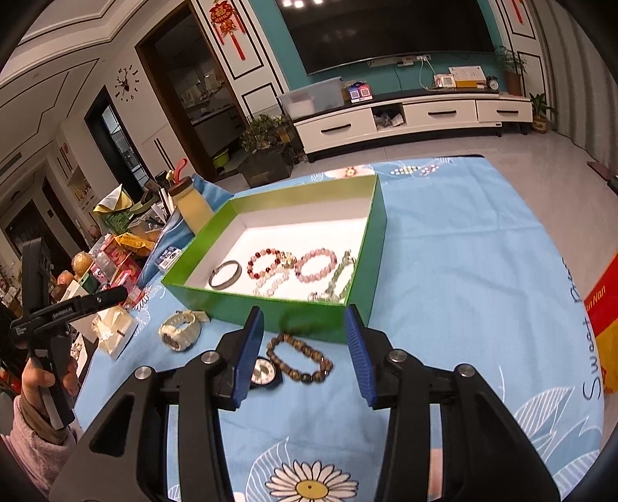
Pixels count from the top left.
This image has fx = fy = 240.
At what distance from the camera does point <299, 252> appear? 35.6 centimetres
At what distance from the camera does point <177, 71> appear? 273.4 centimetres
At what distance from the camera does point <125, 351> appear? 32.0 centimetres
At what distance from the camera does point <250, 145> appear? 193.4 centimetres
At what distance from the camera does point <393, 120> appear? 154.4 centimetres
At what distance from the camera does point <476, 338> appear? 16.8 centimetres
